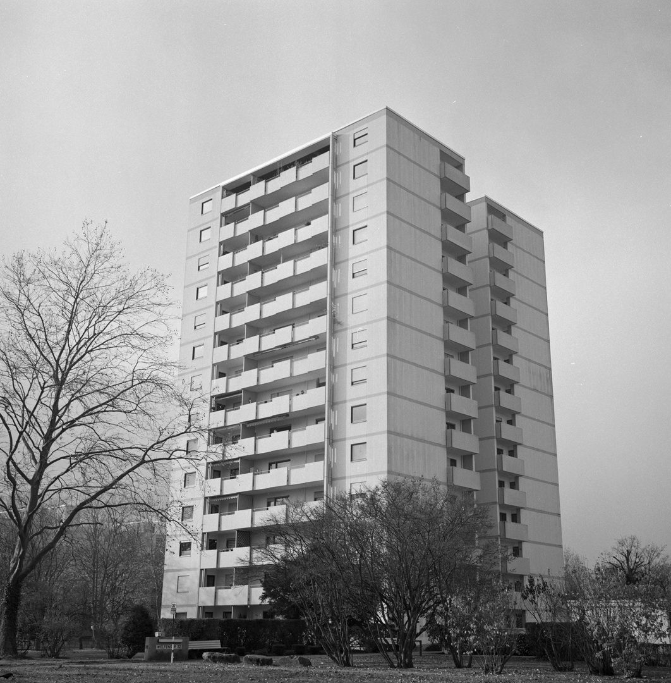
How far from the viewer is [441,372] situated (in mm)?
57875

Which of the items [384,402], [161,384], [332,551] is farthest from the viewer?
[384,402]

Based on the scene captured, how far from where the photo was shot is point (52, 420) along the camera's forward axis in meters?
33.0

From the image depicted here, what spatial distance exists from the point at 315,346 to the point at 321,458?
333 inches

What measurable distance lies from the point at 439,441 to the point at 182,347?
940 inches

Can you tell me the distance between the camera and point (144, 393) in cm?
3400

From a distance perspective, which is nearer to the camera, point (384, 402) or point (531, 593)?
point (531, 593)

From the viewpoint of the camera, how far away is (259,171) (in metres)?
68.3

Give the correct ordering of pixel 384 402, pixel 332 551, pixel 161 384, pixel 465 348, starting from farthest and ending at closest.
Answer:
pixel 465 348, pixel 384 402, pixel 161 384, pixel 332 551

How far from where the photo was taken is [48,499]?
32906 millimetres

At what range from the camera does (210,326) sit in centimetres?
6612

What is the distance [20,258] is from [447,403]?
108ft

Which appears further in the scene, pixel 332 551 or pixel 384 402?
pixel 384 402

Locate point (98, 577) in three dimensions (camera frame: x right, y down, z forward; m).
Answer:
(-20.10, 19.94, 69.00)

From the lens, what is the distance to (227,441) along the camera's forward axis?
60719mm

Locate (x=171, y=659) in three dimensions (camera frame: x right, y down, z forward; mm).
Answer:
(-7267, 14100, 36094)

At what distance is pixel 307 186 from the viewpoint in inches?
2554

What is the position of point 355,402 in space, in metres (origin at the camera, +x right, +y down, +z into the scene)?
(1.33, 4.07, 54.31)

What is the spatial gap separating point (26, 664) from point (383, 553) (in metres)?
11.8

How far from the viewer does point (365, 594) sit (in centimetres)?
2527

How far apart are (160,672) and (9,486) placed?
13240 millimetres

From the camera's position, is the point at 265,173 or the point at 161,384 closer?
the point at 161,384

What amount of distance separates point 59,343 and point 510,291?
142ft
